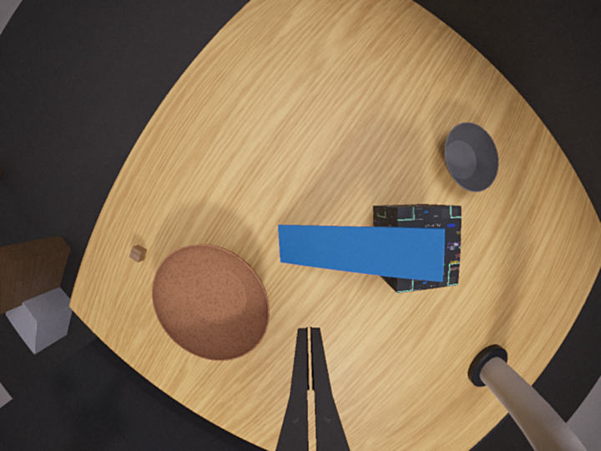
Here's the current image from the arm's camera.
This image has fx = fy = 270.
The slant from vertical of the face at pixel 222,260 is 53°.
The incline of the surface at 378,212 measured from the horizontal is 90°.
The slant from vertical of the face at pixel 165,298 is 38°.
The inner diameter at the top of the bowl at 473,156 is 0.097 metres.
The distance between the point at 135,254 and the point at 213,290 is 0.133 metres.
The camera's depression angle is 85°.
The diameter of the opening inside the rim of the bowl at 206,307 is 0.164 metres.
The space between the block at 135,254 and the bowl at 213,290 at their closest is 0.053 metres.
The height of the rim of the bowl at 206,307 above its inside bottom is 0.044 metres.
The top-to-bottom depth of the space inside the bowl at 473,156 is 0.034 metres.
